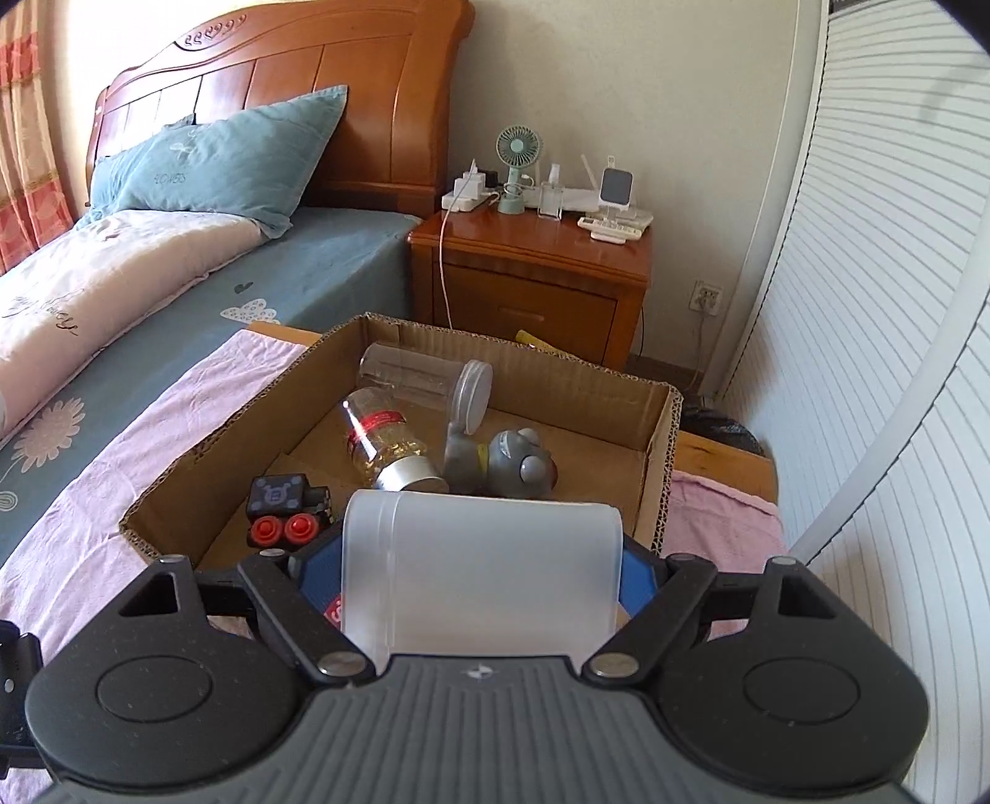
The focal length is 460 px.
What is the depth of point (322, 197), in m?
1.049
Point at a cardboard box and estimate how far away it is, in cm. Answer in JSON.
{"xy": [606, 425], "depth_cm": 33.3}
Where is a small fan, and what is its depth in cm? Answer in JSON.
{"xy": [517, 146], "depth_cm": 88.3}
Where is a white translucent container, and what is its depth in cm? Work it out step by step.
Position in the image: (438, 383)
Edges: (369, 346), (487, 403)
Size in the image = sqrt((487 - 369)**2 + (403 - 346)**2) = 131 px
Physical size ~ 9.8 cm
Depth = focal length * physical size / size in the image = 460 * 9.8 / 131 = 34.4 cm
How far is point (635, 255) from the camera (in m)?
0.840
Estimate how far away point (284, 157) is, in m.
0.847
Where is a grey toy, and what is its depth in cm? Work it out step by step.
Position in the image: (513, 467)
Edges: (444, 458), (555, 465)
Size in the image = sqrt((555 - 444)**2 + (465 - 458)**2) = 111 px
Physical size ~ 6.6 cm
Depth = focal length * physical size / size in the image = 460 * 6.6 / 111 = 27.4 cm
